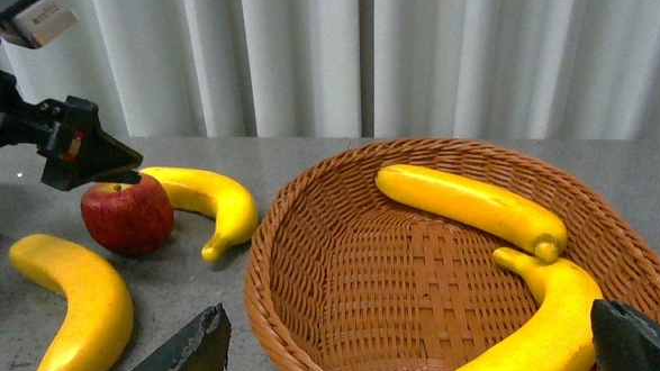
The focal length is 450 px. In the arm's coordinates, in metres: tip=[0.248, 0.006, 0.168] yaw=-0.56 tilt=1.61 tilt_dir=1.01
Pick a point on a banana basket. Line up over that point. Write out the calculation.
Banana basket: pixel (264, 290)
Going straight down, the gripper lands: below the image
Gap right in the image ~ -0.065 m
Gap up in the image ~ 0.128 m
Image right, in the arm's axes = (cos(yaw), sin(yaw)) = (cos(-0.56), sin(-0.56)) = (0.847, -0.531)
Image up, in the arm's axes = (-sin(yaw), cos(yaw)) = (0.531, 0.847)
Move = gap right * image right + gap up * image up = -0.065 * (0.847, -0.531) + 0.128 * (0.531, 0.847) = (0.013, 0.143) m
Target = tip + move = (0.248, 0.006) + (0.013, 0.143) = (0.261, 0.149) m
Length of the move = sqrt(0.013**2 + 0.143**2) = 0.144 m
Lined up to begin with (within 0.02 m)? 0.144 >= 0.02, so no
